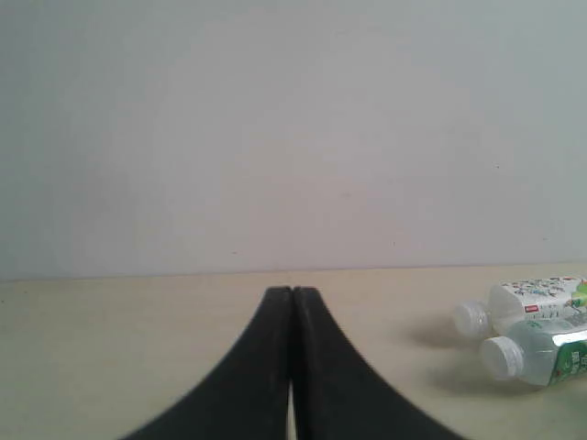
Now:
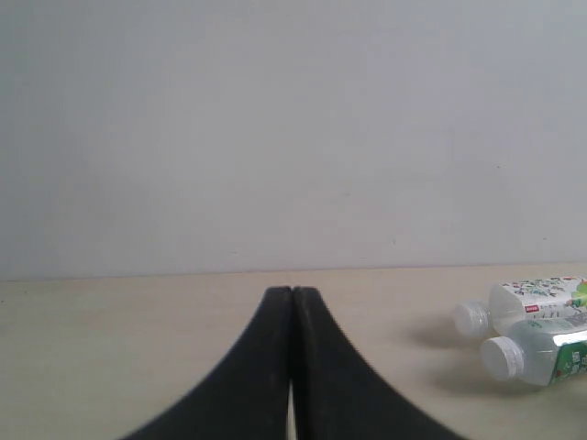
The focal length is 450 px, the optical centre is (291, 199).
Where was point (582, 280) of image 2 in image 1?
[582, 281]
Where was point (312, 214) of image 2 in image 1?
[312, 214]
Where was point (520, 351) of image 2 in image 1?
[520, 351]
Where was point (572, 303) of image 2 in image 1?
[572, 303]
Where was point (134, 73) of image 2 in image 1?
[135, 74]
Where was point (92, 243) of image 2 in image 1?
[93, 243]
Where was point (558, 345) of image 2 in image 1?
[557, 344]
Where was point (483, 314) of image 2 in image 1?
[483, 315]
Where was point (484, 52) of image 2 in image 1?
[484, 53]
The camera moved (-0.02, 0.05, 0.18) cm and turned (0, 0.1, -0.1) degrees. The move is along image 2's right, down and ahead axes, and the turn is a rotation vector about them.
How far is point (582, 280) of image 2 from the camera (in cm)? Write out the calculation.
Same point in image 1: (582, 281)
Lens distortion: small
With the camera's turn undone = (582, 281) rotated by (0, -0.1, 0.1) degrees = (581, 281)
Shift in x = 581 - 582 = -1 px, too small to triangulate
Estimated depth ≈ 54.7 cm
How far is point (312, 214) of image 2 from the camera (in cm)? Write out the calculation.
Same point in image 1: (312, 214)
Lens distortion: small
With the camera's turn undone = (312, 214) rotated by (0, -0.1, 0.1) degrees = (311, 214)
Shift in x = 311 - 312 = -1 px, too small to triangulate
Estimated depth ≈ 68.9 cm
